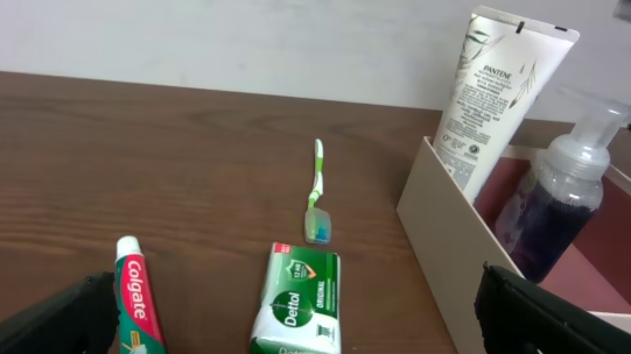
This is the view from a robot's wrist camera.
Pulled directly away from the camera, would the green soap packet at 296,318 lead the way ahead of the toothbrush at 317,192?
no
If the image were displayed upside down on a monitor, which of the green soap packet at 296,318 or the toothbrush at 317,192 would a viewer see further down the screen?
the toothbrush
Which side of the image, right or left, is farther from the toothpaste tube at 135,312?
right
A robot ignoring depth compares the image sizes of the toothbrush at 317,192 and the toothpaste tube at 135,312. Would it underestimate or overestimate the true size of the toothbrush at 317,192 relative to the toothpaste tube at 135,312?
underestimate
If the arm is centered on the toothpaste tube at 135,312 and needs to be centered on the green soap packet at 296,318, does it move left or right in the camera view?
right
